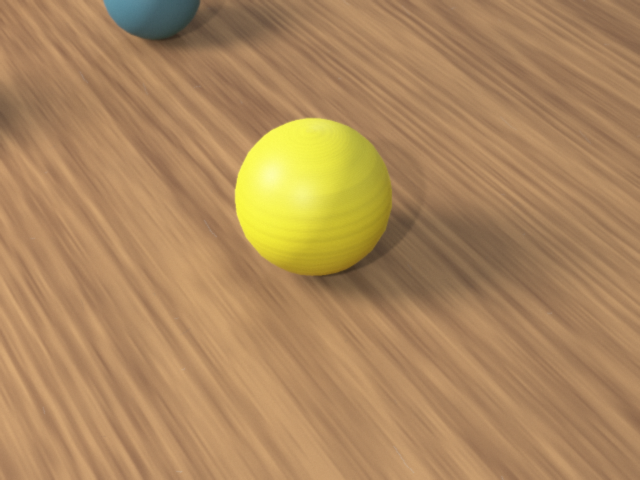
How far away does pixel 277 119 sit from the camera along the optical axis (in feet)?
2.112

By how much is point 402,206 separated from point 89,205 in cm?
14.8

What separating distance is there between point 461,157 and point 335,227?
131 mm

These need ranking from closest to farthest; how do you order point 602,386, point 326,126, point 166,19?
point 602,386 < point 326,126 < point 166,19

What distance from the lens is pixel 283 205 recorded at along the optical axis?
1.632 feet

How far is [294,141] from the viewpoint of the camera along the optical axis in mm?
504

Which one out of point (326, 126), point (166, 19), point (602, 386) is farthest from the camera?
point (166, 19)

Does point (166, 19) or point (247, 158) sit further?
point (166, 19)

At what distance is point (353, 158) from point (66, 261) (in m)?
0.144

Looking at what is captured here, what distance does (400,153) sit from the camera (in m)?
0.613

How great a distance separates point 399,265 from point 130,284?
0.386 ft

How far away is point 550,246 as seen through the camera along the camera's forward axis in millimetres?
548

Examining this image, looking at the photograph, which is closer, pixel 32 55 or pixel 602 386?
pixel 602 386

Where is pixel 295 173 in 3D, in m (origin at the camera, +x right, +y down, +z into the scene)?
(-0.010, -0.027, 0.497)

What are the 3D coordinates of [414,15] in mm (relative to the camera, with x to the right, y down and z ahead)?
(56, -132, 730)

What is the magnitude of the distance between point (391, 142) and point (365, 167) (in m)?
0.119

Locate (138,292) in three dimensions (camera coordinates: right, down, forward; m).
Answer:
(-0.078, 0.023, 0.535)

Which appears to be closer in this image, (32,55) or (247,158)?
(247,158)

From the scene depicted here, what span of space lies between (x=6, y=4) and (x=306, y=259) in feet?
1.165

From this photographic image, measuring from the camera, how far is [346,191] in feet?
1.632

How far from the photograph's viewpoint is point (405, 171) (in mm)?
600

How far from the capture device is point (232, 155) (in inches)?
24.35

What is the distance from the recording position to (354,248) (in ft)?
1.671
